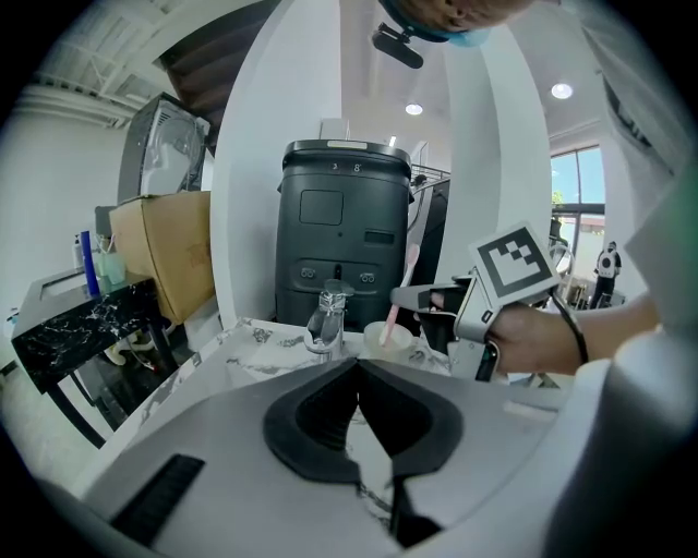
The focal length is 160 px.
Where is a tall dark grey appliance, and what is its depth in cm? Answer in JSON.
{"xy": [343, 239], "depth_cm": 59.3}
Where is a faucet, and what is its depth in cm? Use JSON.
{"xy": [327, 317], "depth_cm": 21.3}
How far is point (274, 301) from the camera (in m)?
0.919
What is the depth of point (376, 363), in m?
0.096
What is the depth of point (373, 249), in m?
0.611
